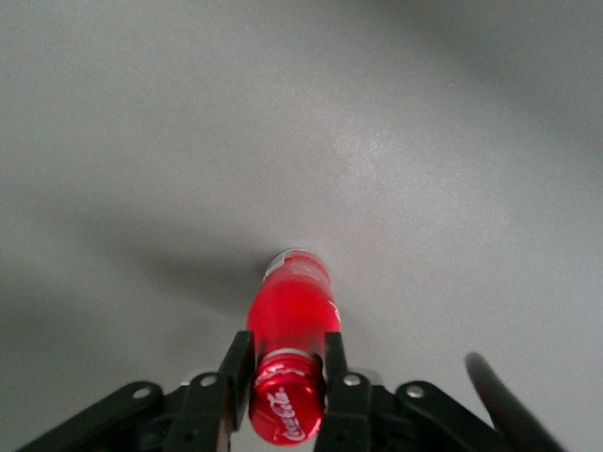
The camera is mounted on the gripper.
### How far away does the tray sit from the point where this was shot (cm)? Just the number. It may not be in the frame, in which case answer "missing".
missing

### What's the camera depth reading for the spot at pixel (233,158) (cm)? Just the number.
29.3

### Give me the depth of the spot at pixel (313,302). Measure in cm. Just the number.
17.5

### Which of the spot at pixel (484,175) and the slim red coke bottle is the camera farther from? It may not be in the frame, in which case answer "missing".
spot at pixel (484,175)

